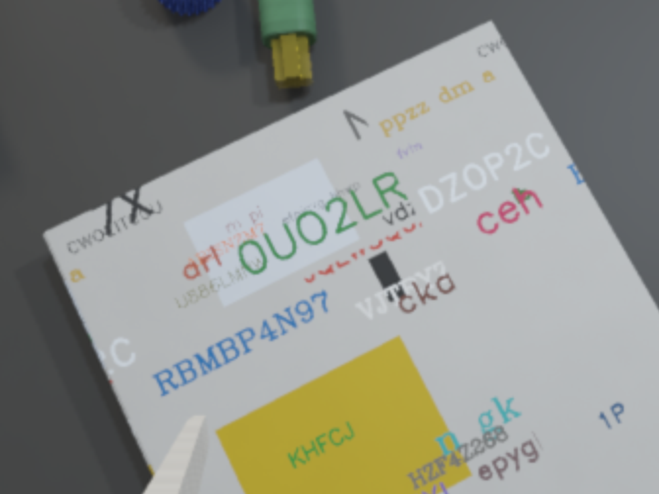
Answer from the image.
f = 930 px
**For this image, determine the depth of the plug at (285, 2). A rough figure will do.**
The camera is 31 centimeters from the plug at (285, 2).

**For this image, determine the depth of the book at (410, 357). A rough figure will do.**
The camera is 28 centimeters from the book at (410, 357).

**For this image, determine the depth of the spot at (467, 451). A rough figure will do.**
The camera is 27 centimeters from the spot at (467, 451).

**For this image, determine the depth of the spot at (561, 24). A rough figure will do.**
The camera is 31 centimeters from the spot at (561, 24).

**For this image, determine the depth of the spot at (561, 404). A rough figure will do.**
The camera is 27 centimeters from the spot at (561, 404).

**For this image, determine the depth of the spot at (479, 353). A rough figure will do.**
The camera is 28 centimeters from the spot at (479, 353).

